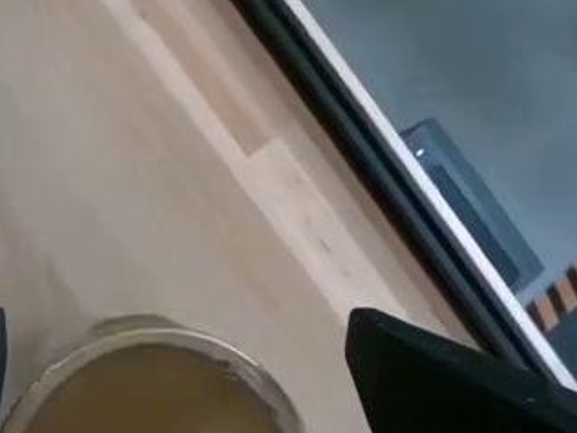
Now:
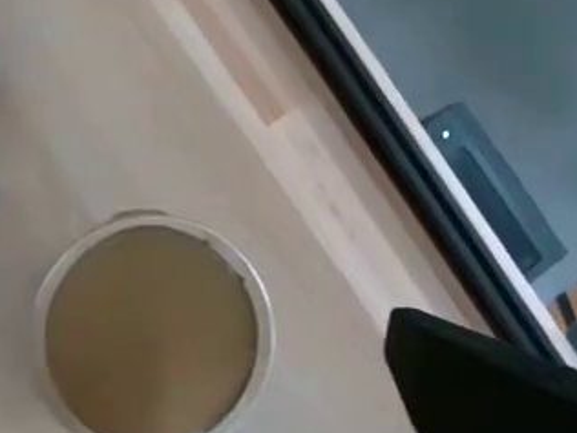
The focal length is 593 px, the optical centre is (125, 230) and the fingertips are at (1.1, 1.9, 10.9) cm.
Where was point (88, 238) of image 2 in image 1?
[59, 361]
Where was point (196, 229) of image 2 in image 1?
[200, 340]
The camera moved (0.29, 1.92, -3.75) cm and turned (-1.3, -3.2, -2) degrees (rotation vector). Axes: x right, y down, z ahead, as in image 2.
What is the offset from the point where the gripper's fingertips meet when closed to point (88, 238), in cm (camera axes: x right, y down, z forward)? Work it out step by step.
Match in image 1: (59, 361)
Lens distortion: small
Without the rotation = (59, 361) rotated by (1.3, 3.2, 2) degrees = (88, 345)
Disparity in y = 345 - 238 = 107 px
Pixels from centre = 345 - 230 = 115 px
Depth = (focal length * move down - pixels from centre * move ahead) / disparity = (593 * 1.92 - 115 * (-3.75)) / 107 = (1138.56 - (-431.25)) / 107 = 1569.81 / 107 = 14.7 cm
Right of the camera = (x - centre x) * depth / focal length = (88 - 125) * 14.7 / 593 = -0.9 cm
Down from the camera = (y - centre y) * depth / focal length = (238 - 230) * 14.7 / 593 = 0.2 cm
From the fingertips = (right, down, depth) - fingertips = (-0.9, 0.2, 14.7) - (1.1, 1.9, 10.9) = (-2.0, -1.7, 3.8) cm
Between the fingers? no
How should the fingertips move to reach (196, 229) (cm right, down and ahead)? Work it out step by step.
Match in image 1: (200, 340)
Lens distortion: small
Without the rotation = (200, 340) rotated by (1.3, 3.2, 2) degrees = (230, 330)
Disparity in y = 330 - 229 = 101 px
Pixels from centre = 330 - 230 = 100 px
Depth = (focal length * move down - pixels from centre * move ahead) / disparity = (593 * 1.92 - 100 * (-3.75)) / 101 = (1138.56 - (-375)) / 101 = 1513.56 / 101 = 15.0 cm
Right of the camera = (x - centre x) * depth / focal length = (196 - 125) * 15.0 / 593 = 1.8 cm
Down from the camera = (y - centre y) * depth / focal length = (229 - 230) * 15.0 / 593 = 0.0 cm
From the fingertips = (right, down, depth) - fingertips = (1.8, 0.0, 15.0) - (1.1, 1.9, 10.9) = (0.7, -1.9, 4.1) cm
Between the fingers? no
